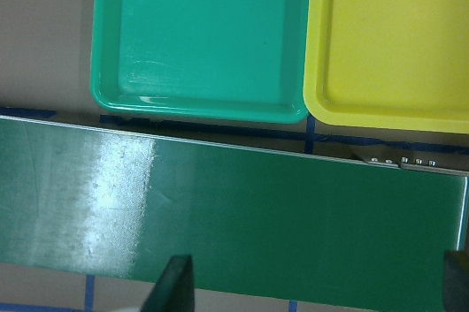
How far does the green tray at (201, 7) lie from the point of view of this shot? approximately 480 mm
From the tips of the fingers, how far forward along the approach axis is the yellow tray at (427, 8)? approximately 336 mm
Tell me the sideways distance I'd have to cover to line up with the yellow tray at (427, 8). right: 155 mm
does the gripper need to shift right to line up with the green tray at (201, 7)
True or false? false
Vertically, in the gripper's view, how far is the yellow tray at (427, 8) from the jaws' center line? up: 152 mm
